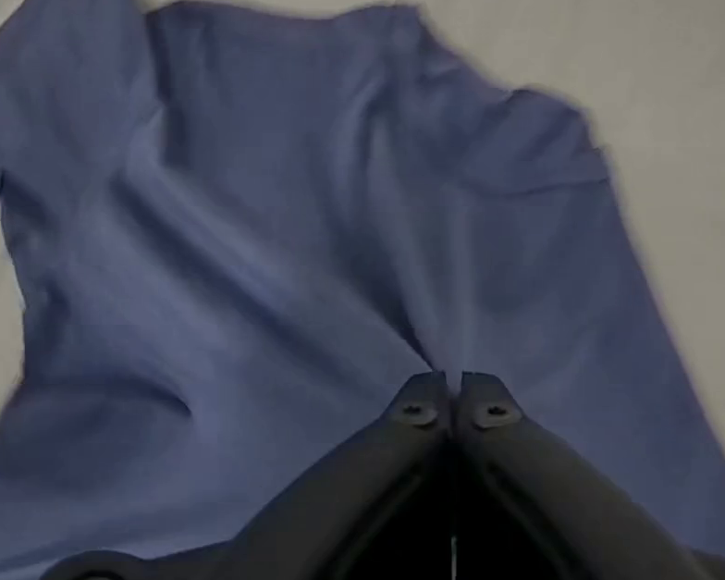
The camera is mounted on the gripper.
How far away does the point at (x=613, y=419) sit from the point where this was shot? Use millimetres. Roughly 239 millimetres from the viewpoint.
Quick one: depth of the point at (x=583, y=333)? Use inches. Roughly 10.1 inches from the viewpoint.
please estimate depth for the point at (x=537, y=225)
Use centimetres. Maybe 27.9 centimetres.
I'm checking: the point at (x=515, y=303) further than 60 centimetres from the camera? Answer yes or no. No
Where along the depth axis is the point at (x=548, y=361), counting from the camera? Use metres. I'd say 0.250 metres.
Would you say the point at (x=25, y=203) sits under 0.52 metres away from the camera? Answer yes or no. Yes
